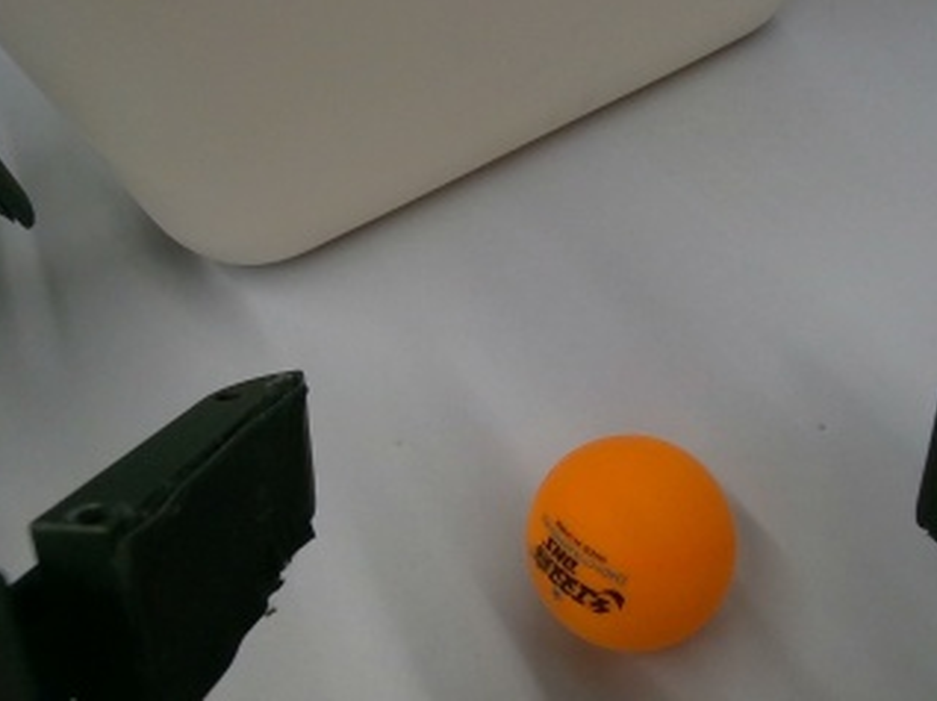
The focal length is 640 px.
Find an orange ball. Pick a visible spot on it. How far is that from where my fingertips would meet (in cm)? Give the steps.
Where the fingertips would meet: at (600, 384), depth ≈ 11.2 cm
Orange ball: at (632, 540), depth ≈ 10.9 cm
Forward = object depth - fingertip depth = 10.9 - 11.2 = -0.3 cm
Right of the fingertips ≈ 0.5 cm
Down from the fingertips ≈ 2.6 cm
Distance = √(forward² + right² + down²) = √((-0.3)² + 0.5² + 2.6²) = 2.7 cm
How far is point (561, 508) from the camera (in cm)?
11.5
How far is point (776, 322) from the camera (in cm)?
17.6
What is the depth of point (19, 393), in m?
0.184
